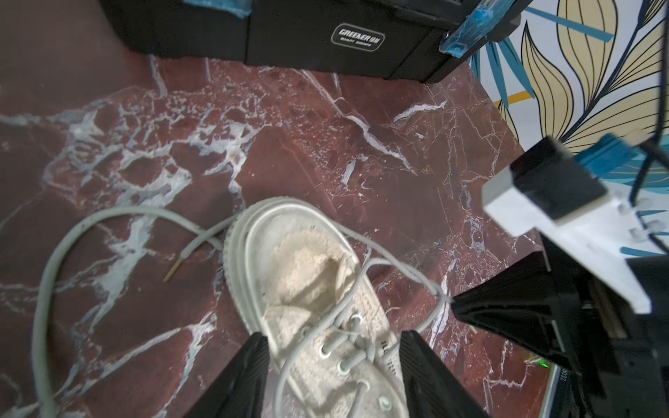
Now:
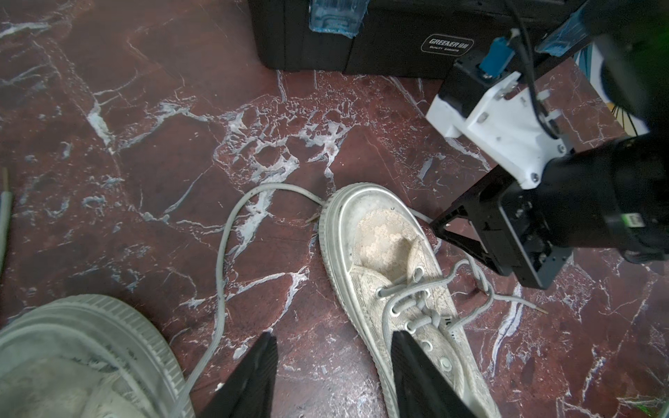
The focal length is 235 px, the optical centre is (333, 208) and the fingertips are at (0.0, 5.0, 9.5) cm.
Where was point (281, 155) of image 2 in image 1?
[163, 169]
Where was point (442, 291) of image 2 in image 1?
[375, 311]
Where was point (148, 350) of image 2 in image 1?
out of view
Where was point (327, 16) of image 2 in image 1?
out of view
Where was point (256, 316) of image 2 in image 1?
[137, 402]
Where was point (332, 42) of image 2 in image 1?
[221, 23]
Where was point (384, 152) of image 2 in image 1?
[302, 157]
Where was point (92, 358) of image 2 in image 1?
out of view
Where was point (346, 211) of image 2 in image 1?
[253, 240]
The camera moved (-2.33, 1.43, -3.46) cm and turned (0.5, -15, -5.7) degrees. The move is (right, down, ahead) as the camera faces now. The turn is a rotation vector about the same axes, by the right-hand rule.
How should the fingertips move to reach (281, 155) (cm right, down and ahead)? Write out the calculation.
Match in image 1: (163, 169)
Lens distortion: small
Corrected for the turn = (163, 169) rotated by (-0.5, 15, 5.7) degrees = (247, 164)
Disparity in x = 247 - 281 = -34 px
Pixels from centre = 247 - 333 = -86 px
Depth = (focal length * move right - pixels from centre * move ahead) / disparity = (235 * (-2.33) - (-86) * (-3.46)) / (-34) = (-547.55 - 297.56) / (-34) = -845.11 / (-34) = 24.9 cm
Right of the camera ~ -5.6 cm
Down from the camera ~ -5.2 cm
Offset = (right, down, depth) - fingertips = (-5.6, -5.2, 24.9) - (0.0, 5.0, 9.5) = (-5.6, -10.2, 15.4) cm
Between the fingers? no
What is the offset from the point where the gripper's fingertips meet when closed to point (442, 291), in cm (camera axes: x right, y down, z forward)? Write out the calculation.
Match in image 1: (375, 311)
Lens distortion: small
Corrected for the turn = (375, 311) rotated by (-0.5, 15, 5.7) degrees = (431, 329)
Disparity in y = 329 - 291 = 38 px
Pixels from centre = 329 - 208 = 121 px
Depth = (focal length * move down - pixels from centre * move ahead) / disparity = (235 * 1.43 - 121 * (-3.46)) / 38 = (336.05 - (-418.66)) / 38 = 754.71 / 38 = 19.9 cm
Right of the camera ~ 9.3 cm
Down from the camera ~ 6.6 cm
Offset = (right, down, depth) - fingertips = (9.3, 6.6, 19.9) - (0.0, 5.0, 9.5) = (9.3, 1.6, 10.4) cm
Between the fingers? no
